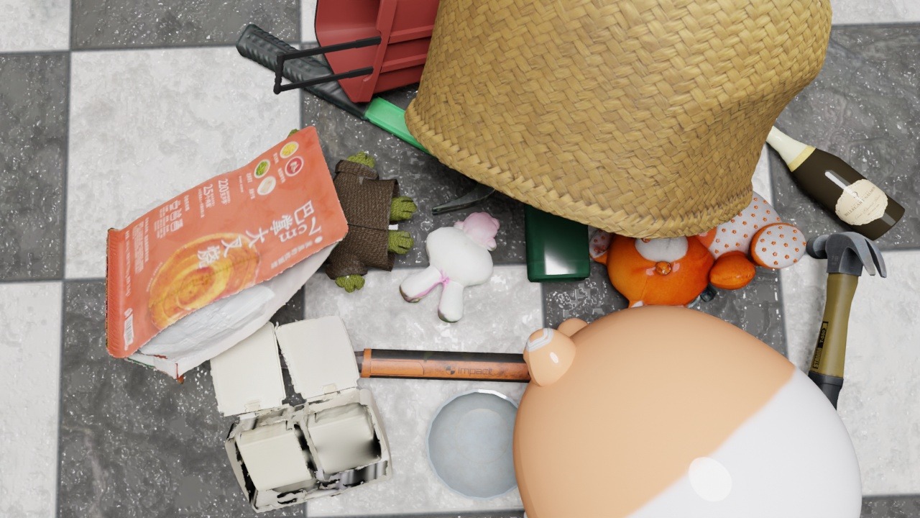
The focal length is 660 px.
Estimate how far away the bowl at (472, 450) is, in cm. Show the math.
Opposite edges: (478, 389), (478, 498)
Real size: about 10.7 cm
Size in the image = 498 - 389 = 109 px
Distance = focal length * real size / size in the image = 660 * 10.7 / 109 = 64.8 cm
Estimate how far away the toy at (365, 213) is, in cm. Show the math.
Opposite edges: (363, 151), (349, 292)
Real size: about 14.1 cm
Size in the image = sqrt((363 - 349)^2 + (292 - 151)^2) = 142 px
Distance = focal length * real size / size in the image = 660 * 14.1 / 142 = 65.5 cm
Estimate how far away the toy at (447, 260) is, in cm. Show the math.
Opposite edges: (495, 218), (439, 317)
Real size: about 11.7 cm
Size in the image = sqrt((495 - 439)^2 + (317 - 218)^2) = 114 px
Distance = focal length * real size / size in the image = 660 * 11.7 / 114 = 67.7 cm
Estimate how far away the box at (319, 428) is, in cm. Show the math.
Opposite edges: (266, 323), (322, 497)
Real size: about 17.3 cm
Size in the image = sqrt((322 - 266)^2 + (497 - 323)^2) = 183 px
Distance = focal length * real size / size in the image = 660 * 17.3 / 183 = 62.4 cm
